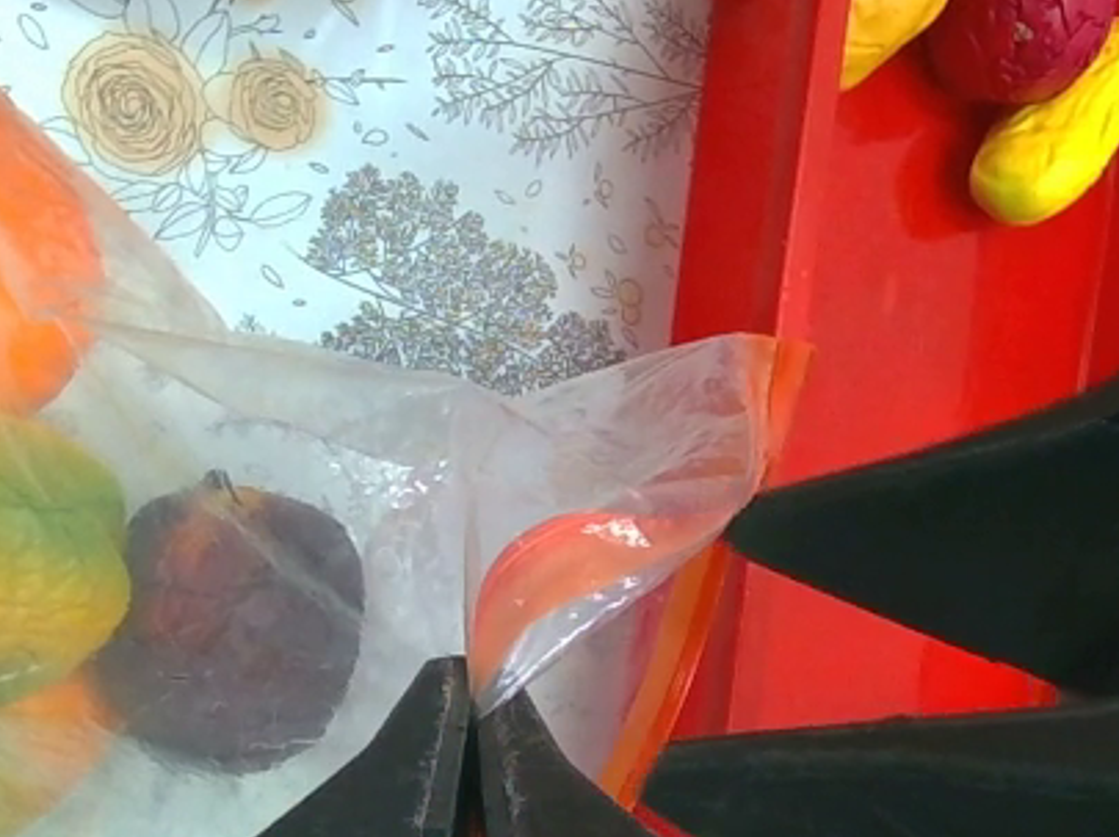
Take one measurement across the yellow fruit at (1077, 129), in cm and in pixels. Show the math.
Real size ≈ 3.7 cm
Opposite edges: (1051, 100), (1108, 164)
Apparent size = √((1108 - 1051)² + (164 - 100)²) = 86 px
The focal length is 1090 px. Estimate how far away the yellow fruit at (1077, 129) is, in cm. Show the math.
Depth = focal length × real size / apparent size = 1090 × 3.7 / 86 = 46.9 cm
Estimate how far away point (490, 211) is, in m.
0.361
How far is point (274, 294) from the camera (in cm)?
32.8
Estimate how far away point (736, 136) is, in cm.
37.1
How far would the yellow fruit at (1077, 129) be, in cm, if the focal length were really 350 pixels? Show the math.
Depth = focal length × real size / apparent size = 350 × 3.7 / 86 = 15.1 cm
